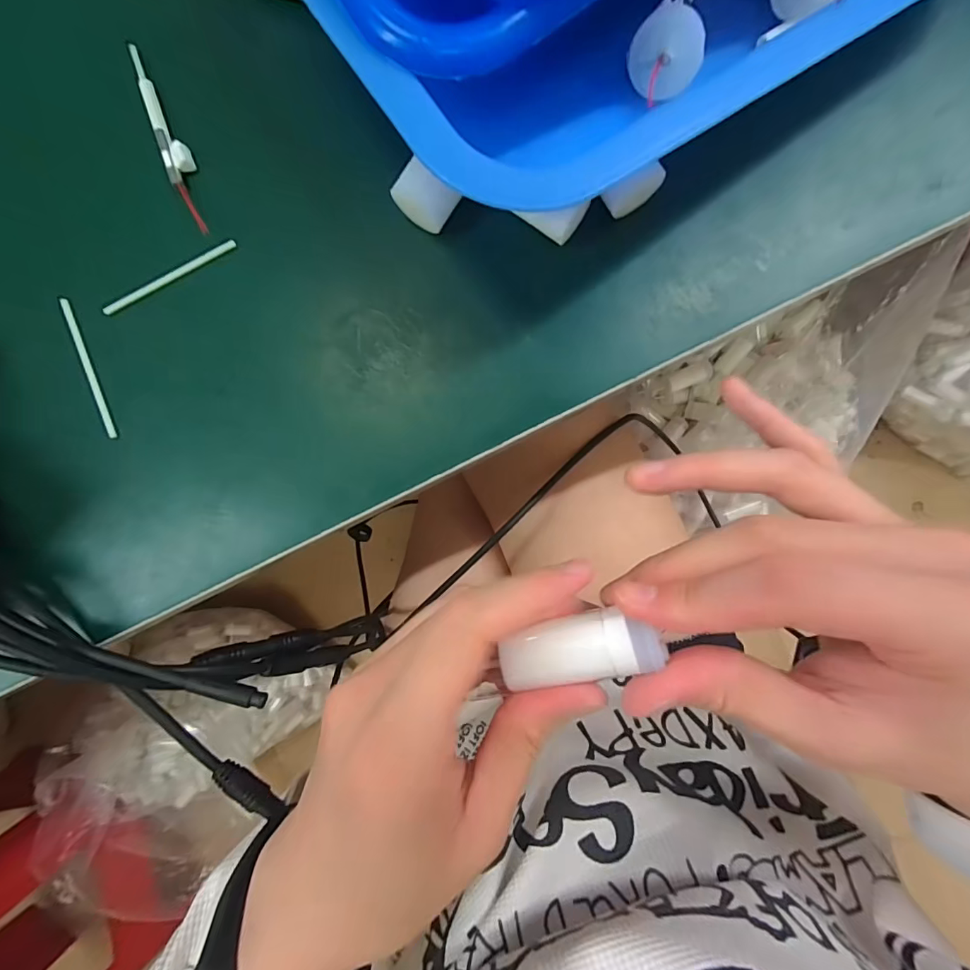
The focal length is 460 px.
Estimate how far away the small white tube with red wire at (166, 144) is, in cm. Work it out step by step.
Opposite edges: (138, 49), (200, 231)
True size ≈ 7.6 cm
Size in pixels = √((200 − 138)² + (231 − 49)²) = 192 px
Distance from the camera = focal length × true size ÷ size in pixels = 460 × 7.6 ÷ 192 = 18.2 cm
